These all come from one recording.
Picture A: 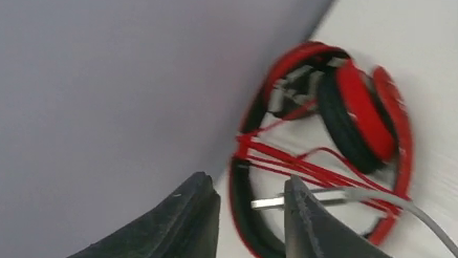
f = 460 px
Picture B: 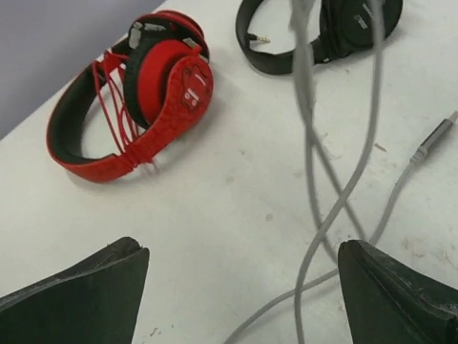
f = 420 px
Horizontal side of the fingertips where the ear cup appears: left
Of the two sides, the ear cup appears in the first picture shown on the right.
